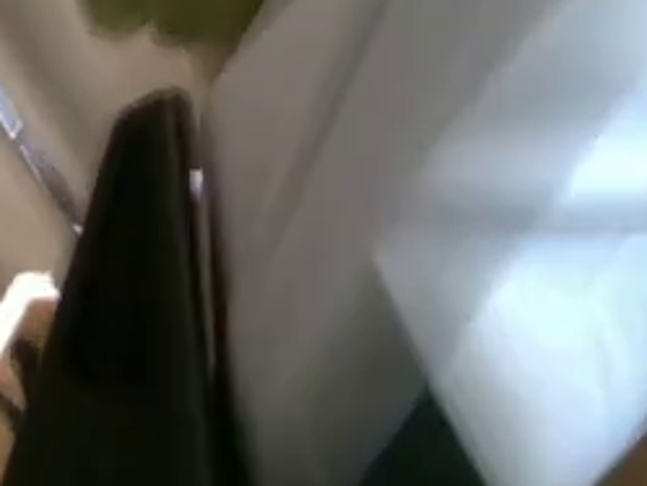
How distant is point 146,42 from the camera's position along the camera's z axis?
0.967m

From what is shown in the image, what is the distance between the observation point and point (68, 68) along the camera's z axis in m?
0.911

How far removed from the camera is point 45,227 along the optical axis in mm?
1058

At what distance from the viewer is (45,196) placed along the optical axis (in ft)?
3.324
